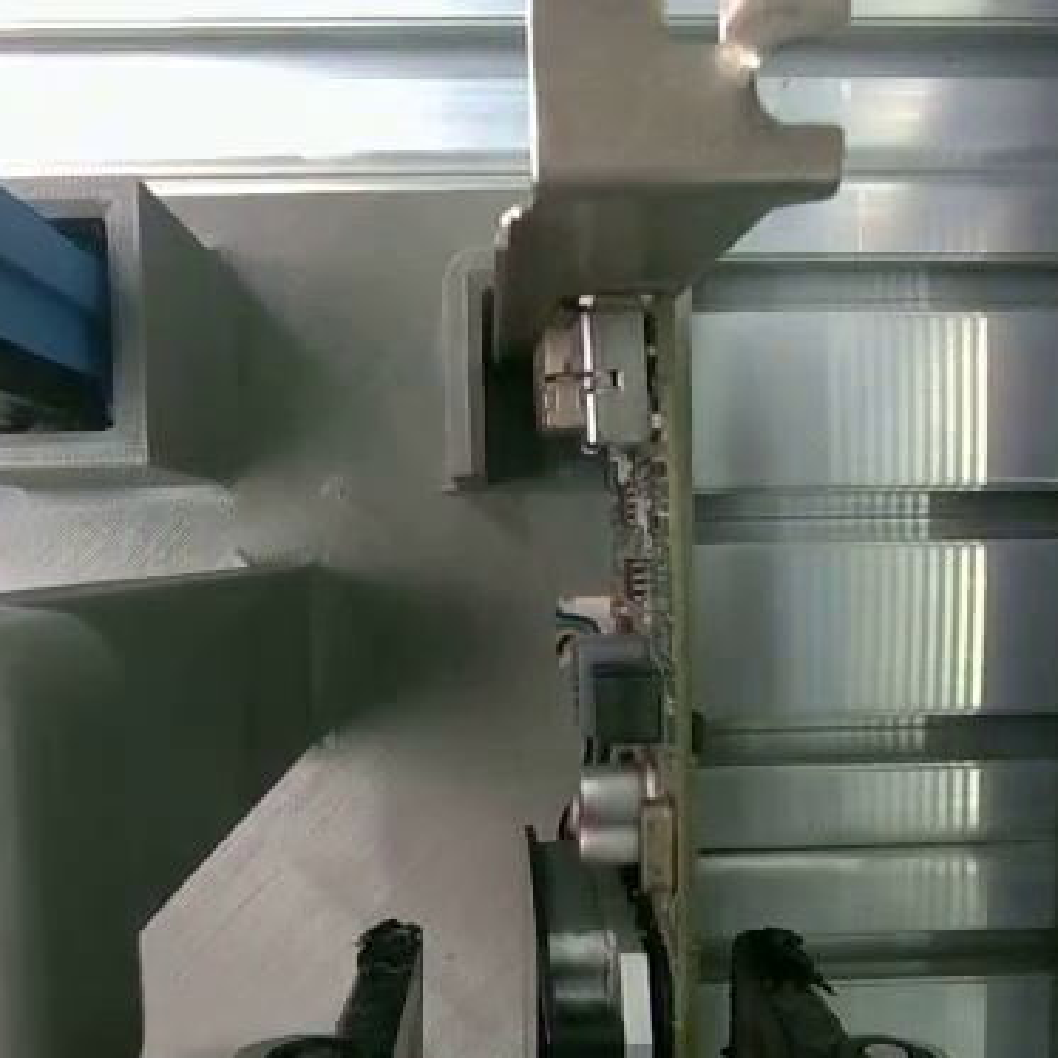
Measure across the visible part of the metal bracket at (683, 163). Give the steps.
True size ≈ 1.8 cm
Edges: (534, 157), (840, 170)
Size in pixels = √((840 − 534)² + (170 − 157)²) = 306 px
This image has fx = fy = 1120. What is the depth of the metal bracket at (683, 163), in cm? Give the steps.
Depth = focal length × true size / size in pixels = 1120 × 1.8 / 306 = 6.6 cm
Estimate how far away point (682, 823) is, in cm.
11.3
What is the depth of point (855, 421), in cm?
19.3
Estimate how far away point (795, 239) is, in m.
0.190
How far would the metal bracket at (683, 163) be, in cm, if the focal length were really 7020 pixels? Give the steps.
Depth = focal length × true size / size in pixels = 7020 × 1.8 / 306 = 41.3 cm
